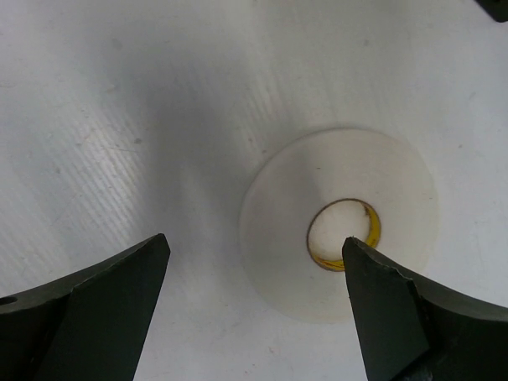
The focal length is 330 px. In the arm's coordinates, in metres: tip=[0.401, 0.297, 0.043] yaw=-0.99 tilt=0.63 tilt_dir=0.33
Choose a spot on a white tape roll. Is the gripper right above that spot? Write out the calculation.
White tape roll: pixel (285, 243)
Going straight down, the gripper lands at: (248, 225)
Offset right in the picture ~ 0.021 m
Offset up in the picture ~ -0.011 m
Picture right, in the arm's axes = (cos(yaw), sin(yaw)) = (cos(-0.99), sin(-0.99)) = (0.549, -0.836)
Picture up, in the arm's axes = (-sin(yaw), cos(yaw)) = (0.836, 0.549)
Move = offset right * picture right + offset up * picture up = 0.021 * (0.549, -0.836) + (-0.011) * (0.836, 0.549) = (0.002, -0.024) m
Target = tip + move = (0.401, 0.297) + (0.002, -0.024) = (0.403, 0.273) m
Distance to move = sqrt(0.002**2 + (-0.024)**2) = 0.024 m
Lined up (within 0.02 m)? 0.024 >= 0.02, so no
